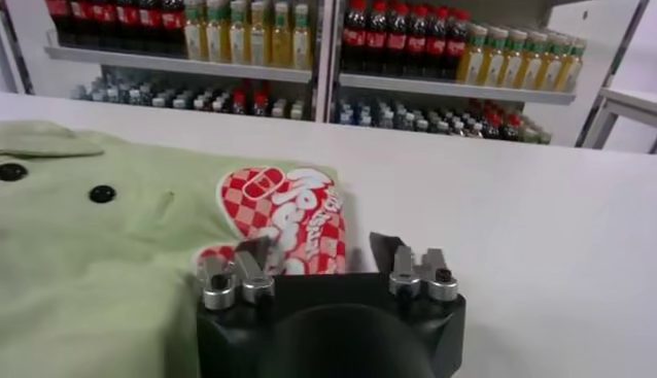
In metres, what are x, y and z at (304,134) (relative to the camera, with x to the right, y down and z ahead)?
(-0.030, -0.068, 0.425)

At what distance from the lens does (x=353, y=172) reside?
1.144 ft

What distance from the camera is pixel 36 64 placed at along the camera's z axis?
46.21 inches

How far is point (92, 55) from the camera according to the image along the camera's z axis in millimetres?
1151

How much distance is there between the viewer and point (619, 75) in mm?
1839

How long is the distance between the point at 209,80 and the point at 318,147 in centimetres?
125.4

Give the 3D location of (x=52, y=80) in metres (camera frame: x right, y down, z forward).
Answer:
(-0.993, -0.388, 1.232)

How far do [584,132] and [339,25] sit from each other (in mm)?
944

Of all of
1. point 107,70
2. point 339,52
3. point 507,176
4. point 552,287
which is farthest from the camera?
point 107,70

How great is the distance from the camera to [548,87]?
1.247 meters

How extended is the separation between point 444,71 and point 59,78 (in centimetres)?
141.0

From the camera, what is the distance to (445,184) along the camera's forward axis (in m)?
0.347

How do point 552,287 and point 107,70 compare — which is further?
point 107,70

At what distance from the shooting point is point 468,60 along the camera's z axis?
1.209 m

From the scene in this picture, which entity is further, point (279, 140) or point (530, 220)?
point (279, 140)

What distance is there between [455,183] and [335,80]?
883 millimetres

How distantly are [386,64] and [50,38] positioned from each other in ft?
3.810

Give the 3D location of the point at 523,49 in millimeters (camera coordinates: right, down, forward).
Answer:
(690, -492, 1197)

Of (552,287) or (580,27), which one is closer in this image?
(552,287)

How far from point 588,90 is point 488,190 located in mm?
1252

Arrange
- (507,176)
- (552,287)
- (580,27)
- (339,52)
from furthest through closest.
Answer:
(580,27) > (339,52) > (507,176) > (552,287)

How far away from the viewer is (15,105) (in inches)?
16.50

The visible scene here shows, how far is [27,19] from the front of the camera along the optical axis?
1124mm
